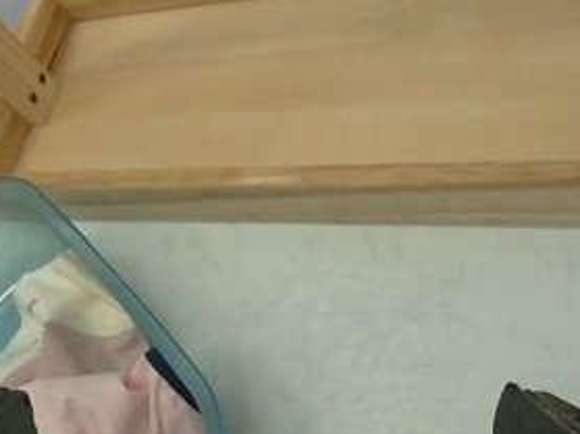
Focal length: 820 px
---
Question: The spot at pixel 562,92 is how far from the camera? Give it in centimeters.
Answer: 56 centimetres

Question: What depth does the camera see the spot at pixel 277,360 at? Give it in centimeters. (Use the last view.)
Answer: 54 centimetres

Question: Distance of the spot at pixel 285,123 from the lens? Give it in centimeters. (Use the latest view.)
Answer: 64 centimetres

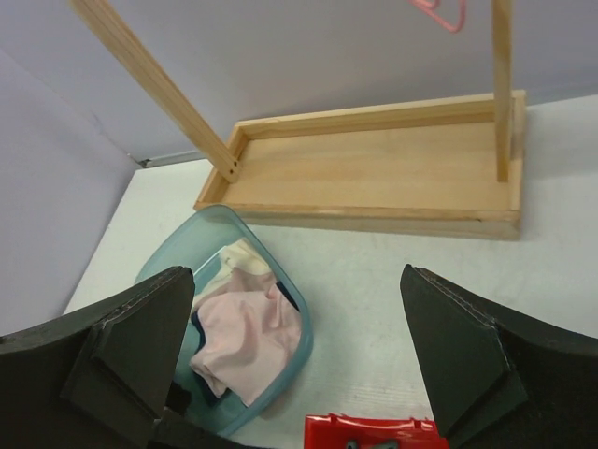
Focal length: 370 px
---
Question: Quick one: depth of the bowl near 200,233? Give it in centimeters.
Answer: 68 centimetres

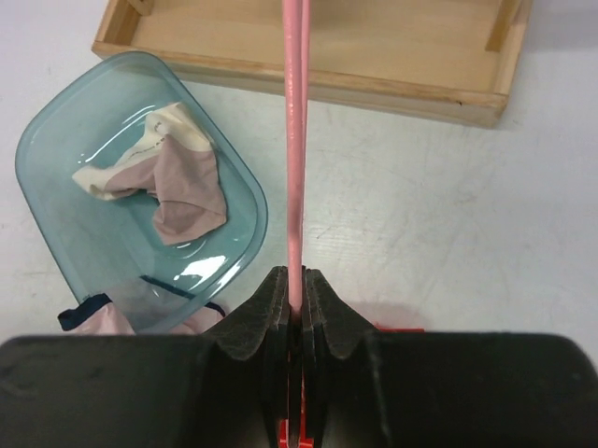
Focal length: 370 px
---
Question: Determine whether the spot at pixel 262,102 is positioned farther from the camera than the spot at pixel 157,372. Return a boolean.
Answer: true

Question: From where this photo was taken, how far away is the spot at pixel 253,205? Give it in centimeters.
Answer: 49 centimetres

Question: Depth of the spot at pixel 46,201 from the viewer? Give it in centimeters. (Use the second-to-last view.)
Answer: 82 centimetres

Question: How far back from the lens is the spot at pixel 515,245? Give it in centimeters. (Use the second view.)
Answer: 49 centimetres

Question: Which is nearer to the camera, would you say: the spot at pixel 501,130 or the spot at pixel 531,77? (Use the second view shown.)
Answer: the spot at pixel 501,130

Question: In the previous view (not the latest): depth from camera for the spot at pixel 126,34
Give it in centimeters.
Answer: 55 centimetres

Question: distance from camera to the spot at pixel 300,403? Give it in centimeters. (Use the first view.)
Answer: 52 centimetres

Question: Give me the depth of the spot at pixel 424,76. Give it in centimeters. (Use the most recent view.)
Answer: 45 centimetres

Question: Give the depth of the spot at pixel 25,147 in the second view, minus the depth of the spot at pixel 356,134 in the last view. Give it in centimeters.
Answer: 32 centimetres

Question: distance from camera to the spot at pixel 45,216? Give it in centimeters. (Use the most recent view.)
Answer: 46 centimetres

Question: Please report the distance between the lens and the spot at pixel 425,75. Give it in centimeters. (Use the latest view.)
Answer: 45 centimetres

